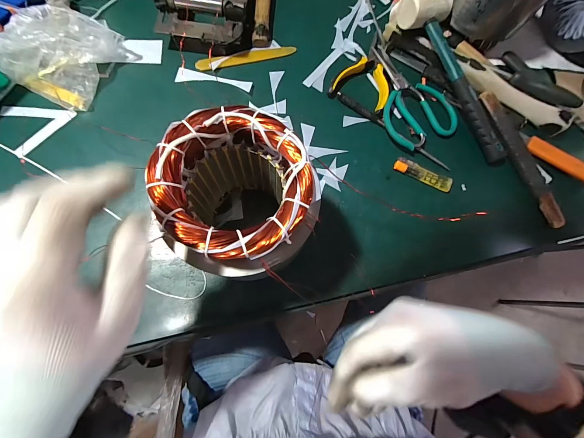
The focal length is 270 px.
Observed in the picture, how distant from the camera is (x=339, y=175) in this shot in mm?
410

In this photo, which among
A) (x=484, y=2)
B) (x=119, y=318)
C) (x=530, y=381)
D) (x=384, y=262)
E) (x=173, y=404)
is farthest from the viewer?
(x=173, y=404)

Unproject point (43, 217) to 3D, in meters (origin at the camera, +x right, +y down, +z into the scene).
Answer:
(-0.122, -0.001, 0.134)

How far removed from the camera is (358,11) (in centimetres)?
49.9

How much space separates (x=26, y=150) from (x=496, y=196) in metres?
0.69

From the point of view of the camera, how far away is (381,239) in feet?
1.26

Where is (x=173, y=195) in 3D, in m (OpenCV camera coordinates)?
(-0.096, -0.019, 0.221)

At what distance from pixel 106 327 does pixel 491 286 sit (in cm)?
145.0

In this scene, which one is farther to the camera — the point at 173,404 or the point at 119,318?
the point at 173,404

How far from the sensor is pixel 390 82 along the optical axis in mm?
448

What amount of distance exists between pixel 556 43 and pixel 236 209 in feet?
2.23

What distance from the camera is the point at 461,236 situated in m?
0.40

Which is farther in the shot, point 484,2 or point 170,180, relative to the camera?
point 484,2

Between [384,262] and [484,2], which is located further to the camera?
[484,2]

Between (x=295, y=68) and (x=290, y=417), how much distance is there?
1.640ft

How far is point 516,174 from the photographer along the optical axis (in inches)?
16.68

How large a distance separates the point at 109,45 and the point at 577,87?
2.711ft

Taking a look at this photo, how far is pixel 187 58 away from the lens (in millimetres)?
441

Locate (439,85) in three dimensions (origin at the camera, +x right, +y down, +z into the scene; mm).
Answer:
(251, -228, 463)

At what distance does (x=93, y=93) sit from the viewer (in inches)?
16.58

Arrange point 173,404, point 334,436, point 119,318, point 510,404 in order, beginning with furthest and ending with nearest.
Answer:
1. point 173,404
2. point 334,436
3. point 510,404
4. point 119,318

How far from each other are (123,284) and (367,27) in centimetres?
56.2

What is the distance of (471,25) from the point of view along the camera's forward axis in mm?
445
